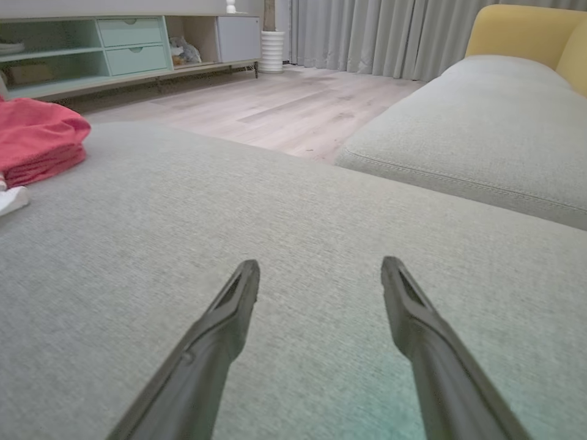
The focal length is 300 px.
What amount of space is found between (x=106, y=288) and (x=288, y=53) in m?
4.201

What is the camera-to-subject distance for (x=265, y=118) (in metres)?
1.864

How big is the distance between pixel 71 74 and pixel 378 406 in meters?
2.423

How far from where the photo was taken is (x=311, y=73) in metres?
3.349

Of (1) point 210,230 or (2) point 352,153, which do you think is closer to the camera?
(1) point 210,230

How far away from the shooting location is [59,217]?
0.230 m

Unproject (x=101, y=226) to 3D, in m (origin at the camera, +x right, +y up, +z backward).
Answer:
(-0.134, -0.005, -0.219)

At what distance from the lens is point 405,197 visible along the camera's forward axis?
0.897ft

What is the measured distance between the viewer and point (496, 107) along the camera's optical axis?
0.618 metres

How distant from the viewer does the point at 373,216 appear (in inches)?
9.07

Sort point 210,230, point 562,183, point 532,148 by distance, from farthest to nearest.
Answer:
point 532,148 > point 562,183 > point 210,230

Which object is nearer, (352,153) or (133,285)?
(133,285)

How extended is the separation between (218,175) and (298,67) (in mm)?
3833

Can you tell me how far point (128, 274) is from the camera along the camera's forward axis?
0.578 ft

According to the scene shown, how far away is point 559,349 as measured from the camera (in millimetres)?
127

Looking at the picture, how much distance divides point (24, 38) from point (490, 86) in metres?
2.239

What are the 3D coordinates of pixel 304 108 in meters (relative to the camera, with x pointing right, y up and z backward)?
(0.075, 0.746, -2.089)

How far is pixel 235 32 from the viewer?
2576 mm

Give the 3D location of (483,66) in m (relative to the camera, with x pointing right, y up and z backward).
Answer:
(0.852, 0.690, -1.331)

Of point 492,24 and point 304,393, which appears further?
point 492,24

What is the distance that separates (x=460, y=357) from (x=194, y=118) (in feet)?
6.513

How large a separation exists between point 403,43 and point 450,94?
9.703ft

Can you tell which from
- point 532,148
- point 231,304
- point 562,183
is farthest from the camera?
point 532,148
